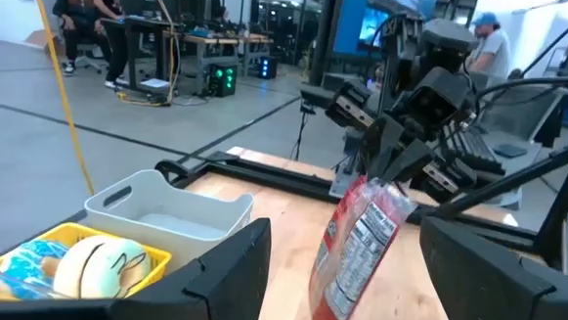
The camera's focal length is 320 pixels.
planar TCP move to the yellow basket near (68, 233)	320 millimetres left; 150 millimetres down
the yellow basket along-axis offset from the gripper tips	245 millimetres
